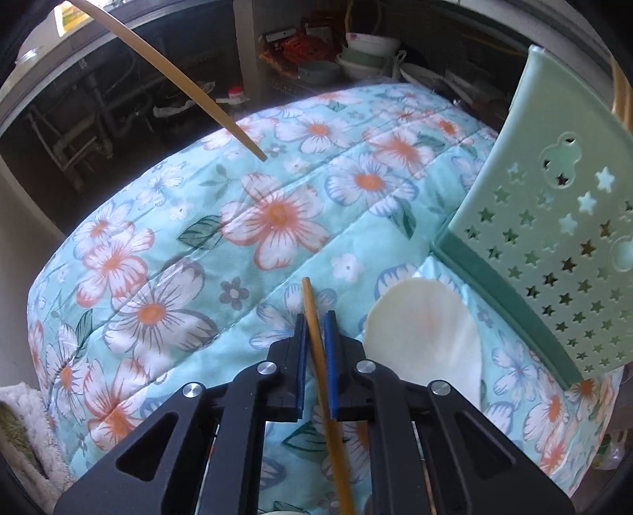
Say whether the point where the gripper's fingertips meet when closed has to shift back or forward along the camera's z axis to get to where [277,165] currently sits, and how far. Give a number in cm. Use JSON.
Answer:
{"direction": "forward", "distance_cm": 3.9}

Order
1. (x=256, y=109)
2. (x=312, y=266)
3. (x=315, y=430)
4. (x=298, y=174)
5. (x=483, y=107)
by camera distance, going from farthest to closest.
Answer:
(x=256, y=109) > (x=483, y=107) > (x=298, y=174) > (x=312, y=266) > (x=315, y=430)

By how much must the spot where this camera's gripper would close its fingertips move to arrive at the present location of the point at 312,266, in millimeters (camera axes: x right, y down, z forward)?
(-2, -34, 9)

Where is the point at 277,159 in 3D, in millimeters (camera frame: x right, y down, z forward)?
(-28, -77, 171)

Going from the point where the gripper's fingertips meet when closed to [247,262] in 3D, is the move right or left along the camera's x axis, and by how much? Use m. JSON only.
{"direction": "left", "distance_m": 0.039}

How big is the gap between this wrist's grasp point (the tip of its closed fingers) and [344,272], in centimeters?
3.6

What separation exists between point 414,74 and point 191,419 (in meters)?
0.656

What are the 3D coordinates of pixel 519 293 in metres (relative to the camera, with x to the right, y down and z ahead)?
(0.128, 0.020, 0.110)

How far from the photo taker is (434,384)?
6.5 cm

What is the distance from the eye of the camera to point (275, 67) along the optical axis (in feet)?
1.781

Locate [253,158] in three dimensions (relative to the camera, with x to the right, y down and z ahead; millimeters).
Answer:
(-46, -79, 169)

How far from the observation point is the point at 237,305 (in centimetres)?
12.6

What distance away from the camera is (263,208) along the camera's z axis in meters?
0.151

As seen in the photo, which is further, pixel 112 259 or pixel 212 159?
pixel 212 159

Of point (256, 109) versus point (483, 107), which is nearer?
point (483, 107)

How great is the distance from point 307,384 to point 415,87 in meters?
0.399

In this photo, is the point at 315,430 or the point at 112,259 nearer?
the point at 315,430

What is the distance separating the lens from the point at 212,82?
28.68 inches

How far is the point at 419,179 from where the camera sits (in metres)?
0.172

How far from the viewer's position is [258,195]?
155mm

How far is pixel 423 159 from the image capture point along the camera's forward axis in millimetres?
183

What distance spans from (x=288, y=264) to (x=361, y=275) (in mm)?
42

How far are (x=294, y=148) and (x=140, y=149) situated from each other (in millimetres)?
1191

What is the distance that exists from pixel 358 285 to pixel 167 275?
11.1 centimetres

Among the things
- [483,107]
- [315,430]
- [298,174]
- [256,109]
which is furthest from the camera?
[256,109]

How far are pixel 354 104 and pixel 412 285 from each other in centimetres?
20.8

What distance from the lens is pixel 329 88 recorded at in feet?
1.658
